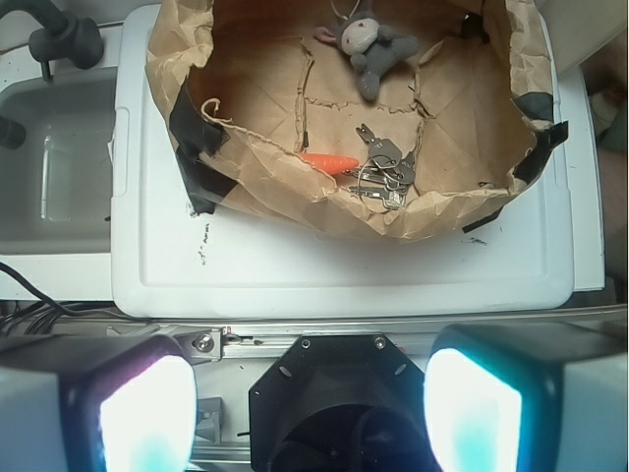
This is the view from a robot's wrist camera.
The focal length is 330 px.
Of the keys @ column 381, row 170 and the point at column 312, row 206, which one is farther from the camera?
The keys @ column 381, row 170, it's more distant.
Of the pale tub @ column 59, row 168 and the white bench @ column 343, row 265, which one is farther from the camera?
The pale tub, it's more distant.
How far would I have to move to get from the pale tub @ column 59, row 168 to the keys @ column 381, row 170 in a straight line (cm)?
Best guess: 32.5 centimeters.
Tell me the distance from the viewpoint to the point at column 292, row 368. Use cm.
It's roughly 25.7 centimeters from the lens.
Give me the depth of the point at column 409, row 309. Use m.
0.274 meters.
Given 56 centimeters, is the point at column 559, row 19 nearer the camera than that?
Yes
